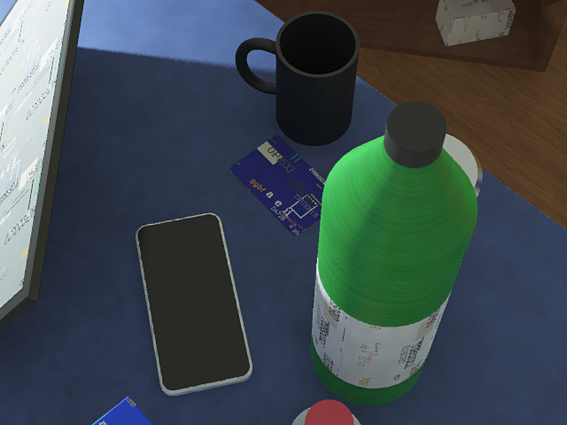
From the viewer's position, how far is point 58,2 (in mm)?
728

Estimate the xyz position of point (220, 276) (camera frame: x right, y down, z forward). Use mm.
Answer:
(-50, 51, 788)

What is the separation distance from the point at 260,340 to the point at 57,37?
0.895ft

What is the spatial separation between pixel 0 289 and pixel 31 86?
6.56 inches

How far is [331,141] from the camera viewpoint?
857 millimetres

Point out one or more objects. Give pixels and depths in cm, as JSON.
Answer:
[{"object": "mug", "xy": [302, 94], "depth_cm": 79.4}, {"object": "bottle", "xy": [388, 256], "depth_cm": 53.8}]

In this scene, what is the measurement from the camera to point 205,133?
2.832ft

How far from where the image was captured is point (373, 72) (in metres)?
1.844

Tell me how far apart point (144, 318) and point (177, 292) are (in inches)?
1.28

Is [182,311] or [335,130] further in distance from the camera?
[335,130]

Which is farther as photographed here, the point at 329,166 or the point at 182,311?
the point at 329,166

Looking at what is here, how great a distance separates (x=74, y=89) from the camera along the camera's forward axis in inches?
34.82

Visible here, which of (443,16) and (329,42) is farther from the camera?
(443,16)

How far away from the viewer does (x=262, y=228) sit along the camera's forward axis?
0.818 meters

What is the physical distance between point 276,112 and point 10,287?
31.8cm

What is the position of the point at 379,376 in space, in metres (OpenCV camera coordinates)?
(0.067, 0.114, 0.690)

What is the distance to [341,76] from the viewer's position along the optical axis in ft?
2.555

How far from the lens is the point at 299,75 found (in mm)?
774
